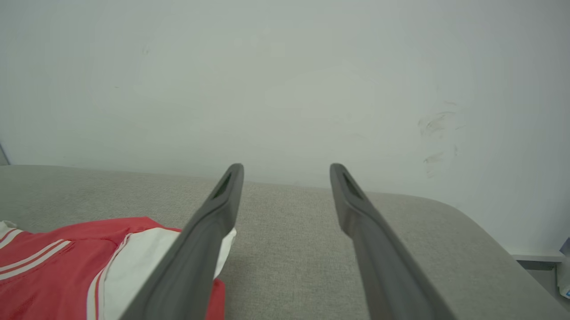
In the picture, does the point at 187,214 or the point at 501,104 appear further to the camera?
the point at 501,104

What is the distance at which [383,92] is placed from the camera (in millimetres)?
528

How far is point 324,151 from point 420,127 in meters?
0.249

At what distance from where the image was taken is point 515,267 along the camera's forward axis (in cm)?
28.2

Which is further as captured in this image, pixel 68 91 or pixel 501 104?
pixel 68 91

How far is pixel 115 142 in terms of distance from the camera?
0.653 meters

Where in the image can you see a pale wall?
[285, 66]

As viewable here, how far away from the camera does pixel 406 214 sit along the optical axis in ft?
1.249

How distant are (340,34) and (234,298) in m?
0.538

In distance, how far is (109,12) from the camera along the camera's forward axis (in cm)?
51.6

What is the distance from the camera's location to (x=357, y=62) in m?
0.509

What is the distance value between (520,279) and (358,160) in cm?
38.5

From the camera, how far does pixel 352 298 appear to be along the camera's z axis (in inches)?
8.95

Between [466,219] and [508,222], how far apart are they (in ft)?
1.392

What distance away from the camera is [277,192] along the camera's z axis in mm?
424

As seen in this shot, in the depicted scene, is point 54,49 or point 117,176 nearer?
point 117,176

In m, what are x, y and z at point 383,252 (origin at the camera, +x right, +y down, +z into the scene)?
(0.029, 0.028, 0.063)

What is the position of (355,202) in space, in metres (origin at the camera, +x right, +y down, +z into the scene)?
(0.027, 0.016, 0.081)
